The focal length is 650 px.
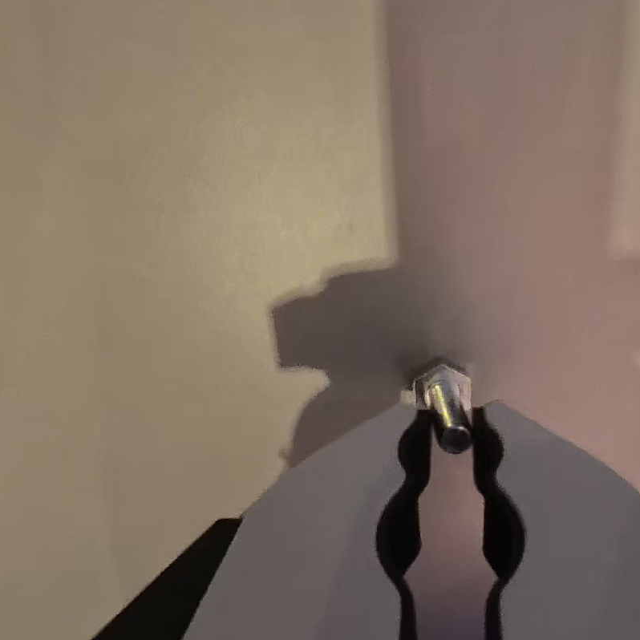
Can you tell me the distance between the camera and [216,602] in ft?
0.266

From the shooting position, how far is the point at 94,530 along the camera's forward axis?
17.9 cm

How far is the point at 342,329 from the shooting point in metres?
0.157

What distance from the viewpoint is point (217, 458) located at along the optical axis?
0.557 feet

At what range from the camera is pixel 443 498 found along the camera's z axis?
0.548 feet

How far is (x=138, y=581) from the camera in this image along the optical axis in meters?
0.183

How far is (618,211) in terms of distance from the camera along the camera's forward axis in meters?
0.142

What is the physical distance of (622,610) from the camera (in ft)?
0.225

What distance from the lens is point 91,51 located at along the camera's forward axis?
147 millimetres
